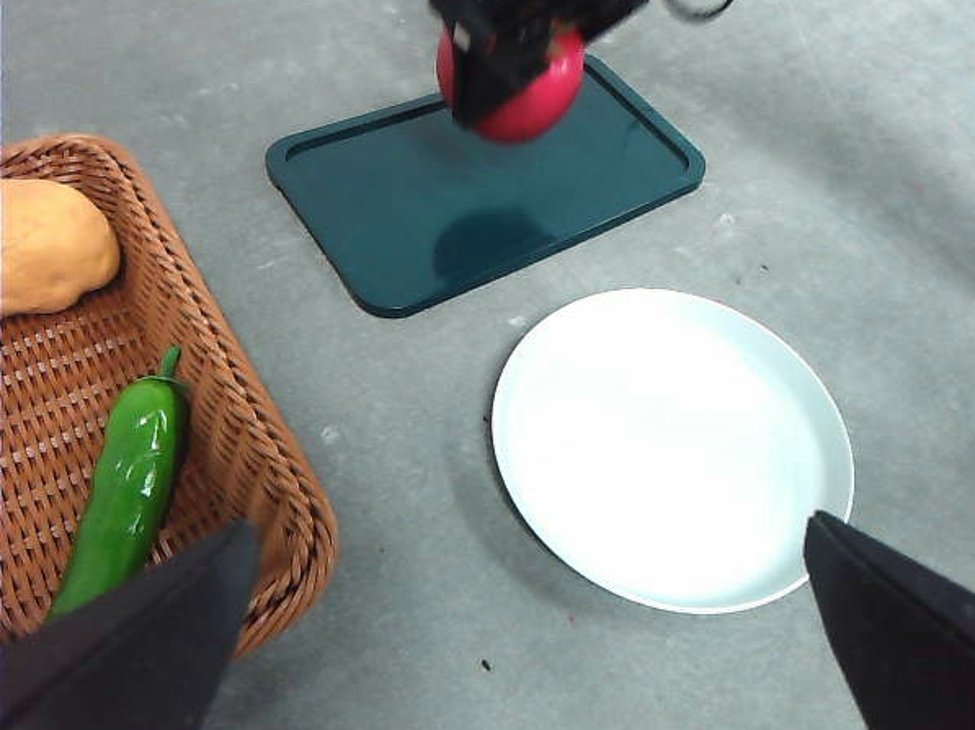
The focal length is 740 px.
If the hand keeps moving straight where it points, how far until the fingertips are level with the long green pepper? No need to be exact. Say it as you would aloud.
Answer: seven inches
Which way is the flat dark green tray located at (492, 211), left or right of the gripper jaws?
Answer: left
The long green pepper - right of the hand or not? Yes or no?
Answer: no
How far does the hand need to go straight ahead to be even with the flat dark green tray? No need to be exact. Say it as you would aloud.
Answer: fifteen inches
